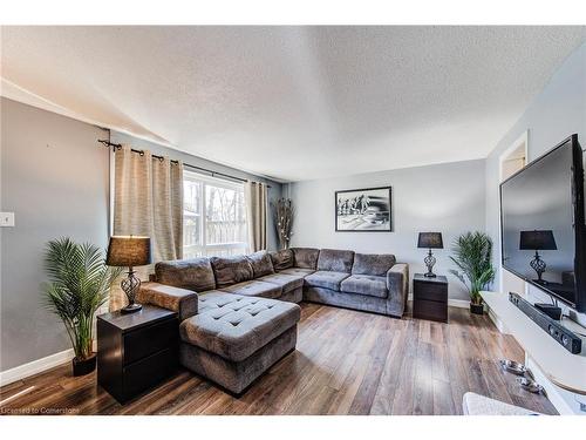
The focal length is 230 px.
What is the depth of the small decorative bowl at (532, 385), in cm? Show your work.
Edges: (517, 379), (543, 393)
Actual span ≈ 22.0 cm
Span in the image = sqrt((543 - 517)^2 + (393 - 379)^2) = 30 px
Depth = focal length * actual span / span in the image = 230 * 22.0 / 30 = 168.7 cm
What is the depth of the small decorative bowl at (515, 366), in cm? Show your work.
Edges: (499, 361), (527, 370)
Actual span ≈ 24.3 cm
Span in the image = sqrt((527 - 499)^2 + (370 - 361)^2) = 29 px
Depth = focal length * actual span / span in the image = 230 * 24.3 / 29 = 192.7 cm
